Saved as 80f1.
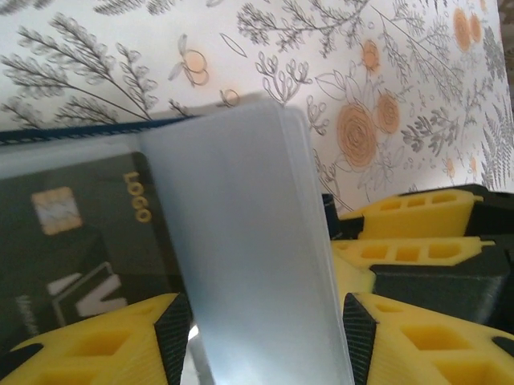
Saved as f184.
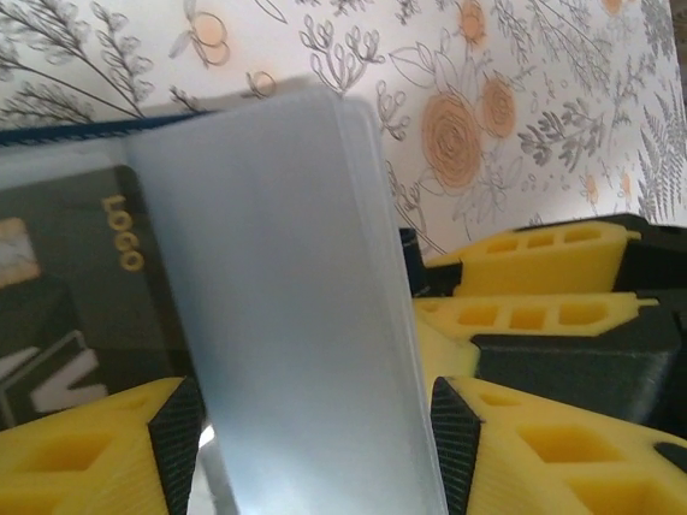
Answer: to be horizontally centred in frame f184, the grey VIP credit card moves right.
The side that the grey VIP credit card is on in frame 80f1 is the left.
